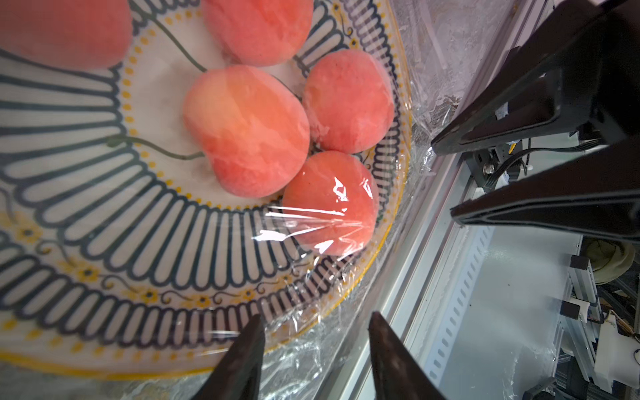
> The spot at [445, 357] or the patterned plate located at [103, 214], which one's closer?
the patterned plate located at [103, 214]
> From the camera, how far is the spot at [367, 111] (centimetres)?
about 11 centimetres
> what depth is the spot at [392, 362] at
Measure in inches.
about 3 inches
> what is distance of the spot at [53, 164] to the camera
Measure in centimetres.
about 8 centimetres
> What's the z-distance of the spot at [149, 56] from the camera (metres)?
about 0.09 metres
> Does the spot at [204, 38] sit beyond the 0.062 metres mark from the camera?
yes
